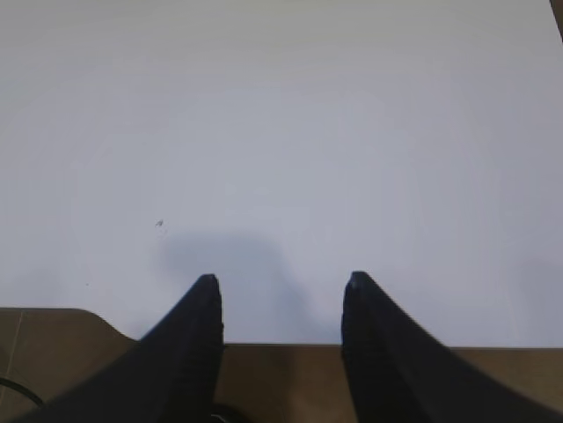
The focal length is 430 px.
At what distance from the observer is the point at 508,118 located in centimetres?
40.2

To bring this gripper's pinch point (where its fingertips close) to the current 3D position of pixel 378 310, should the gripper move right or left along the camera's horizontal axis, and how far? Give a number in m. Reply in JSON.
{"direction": "right", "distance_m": 0.022}

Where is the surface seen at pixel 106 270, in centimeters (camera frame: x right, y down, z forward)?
(-14.5, 6.3, 35.8)

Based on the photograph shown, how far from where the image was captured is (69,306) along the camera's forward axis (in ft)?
1.142

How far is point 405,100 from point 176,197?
23.4cm

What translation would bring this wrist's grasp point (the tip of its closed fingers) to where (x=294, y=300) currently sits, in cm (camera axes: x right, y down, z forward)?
(1.0, 5.9, 22.2)

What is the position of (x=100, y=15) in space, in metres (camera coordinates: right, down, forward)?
(-0.198, -0.194, 0.472)

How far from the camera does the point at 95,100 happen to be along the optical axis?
0.427 metres

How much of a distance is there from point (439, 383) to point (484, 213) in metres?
0.332

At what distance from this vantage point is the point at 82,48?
0.454m

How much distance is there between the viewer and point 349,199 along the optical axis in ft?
1.235

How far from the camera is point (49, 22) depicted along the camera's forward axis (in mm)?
470

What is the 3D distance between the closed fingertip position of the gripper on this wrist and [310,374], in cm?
24.5

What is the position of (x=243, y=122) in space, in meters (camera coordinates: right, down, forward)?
(-0.038, -0.068, 0.412)

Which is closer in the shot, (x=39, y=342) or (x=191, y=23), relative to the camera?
(x=39, y=342)

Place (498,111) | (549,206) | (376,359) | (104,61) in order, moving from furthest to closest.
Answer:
(104,61) > (498,111) > (549,206) > (376,359)

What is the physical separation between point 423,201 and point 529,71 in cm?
17.8

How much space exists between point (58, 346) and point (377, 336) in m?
0.355

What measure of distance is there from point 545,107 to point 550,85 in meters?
0.028

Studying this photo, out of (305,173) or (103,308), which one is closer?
(103,308)

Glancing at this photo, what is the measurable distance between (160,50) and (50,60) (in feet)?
0.371

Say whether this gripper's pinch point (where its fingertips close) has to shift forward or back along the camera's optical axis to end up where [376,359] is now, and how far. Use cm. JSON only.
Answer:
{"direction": "back", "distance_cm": 3.5}

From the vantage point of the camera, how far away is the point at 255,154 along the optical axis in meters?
0.397

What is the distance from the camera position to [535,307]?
336 millimetres

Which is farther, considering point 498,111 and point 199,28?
point 199,28

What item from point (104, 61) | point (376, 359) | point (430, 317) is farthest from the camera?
point (104, 61)

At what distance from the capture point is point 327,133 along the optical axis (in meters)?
0.404
